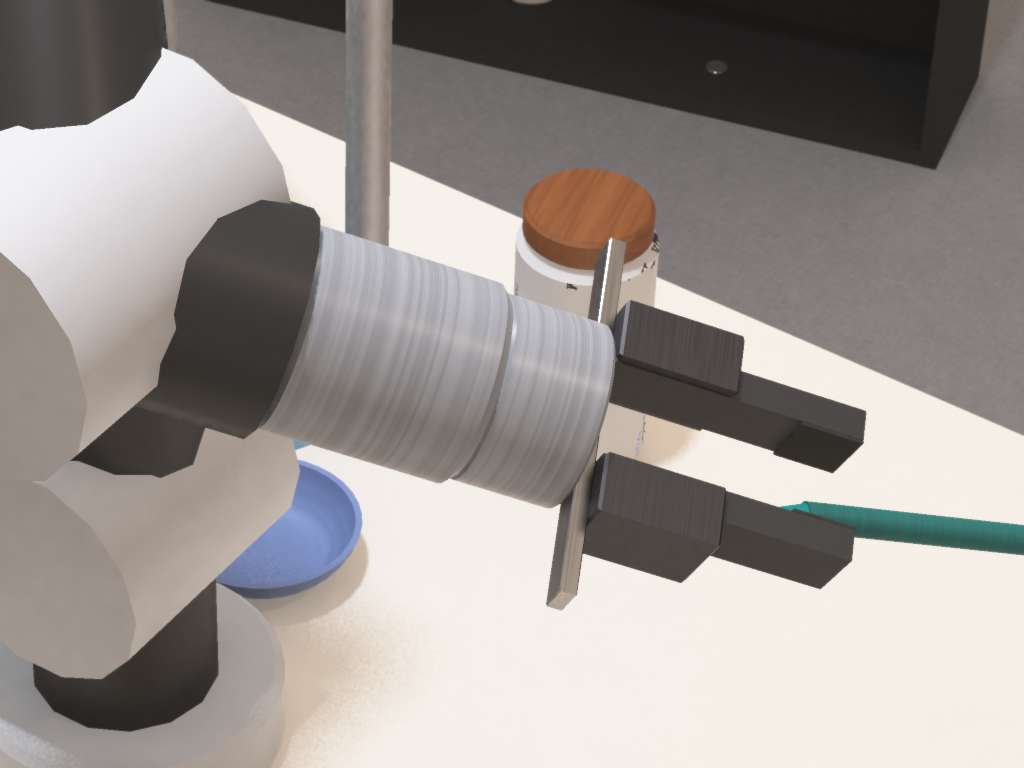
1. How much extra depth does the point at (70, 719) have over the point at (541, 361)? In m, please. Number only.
0.31
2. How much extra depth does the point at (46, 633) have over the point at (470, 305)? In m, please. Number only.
0.26
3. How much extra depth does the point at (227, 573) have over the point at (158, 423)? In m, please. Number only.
0.21
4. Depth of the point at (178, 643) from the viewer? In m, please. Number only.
1.38
